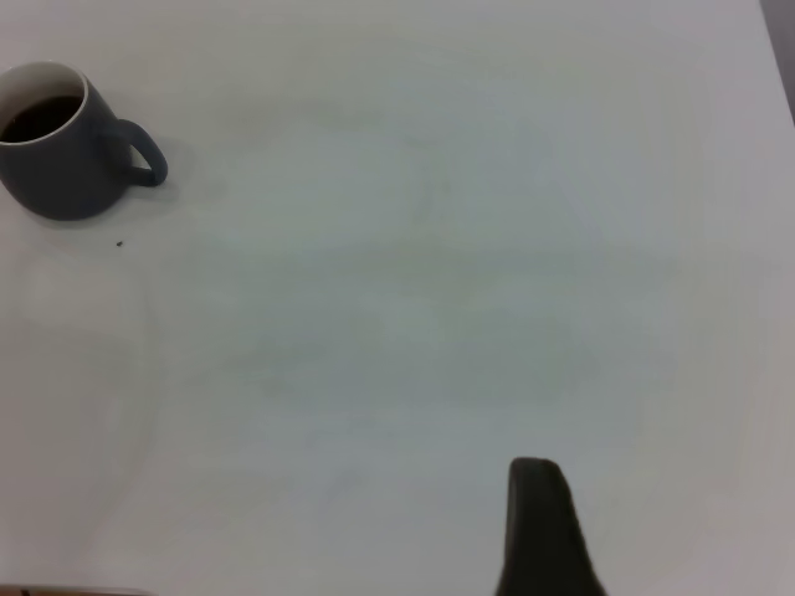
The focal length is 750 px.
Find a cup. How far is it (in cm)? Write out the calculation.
Position in the image: (57, 148)
Edges: (83, 75), (83, 217)
Apparent span = 217 - 75 = 142 px
True span ≈ 10.1 cm
Depth = focal length · true span / apparent span = 750 · 10.1 / 142 = 53.3 cm
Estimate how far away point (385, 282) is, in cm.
52.8
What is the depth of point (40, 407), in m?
0.485
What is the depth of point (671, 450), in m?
0.472
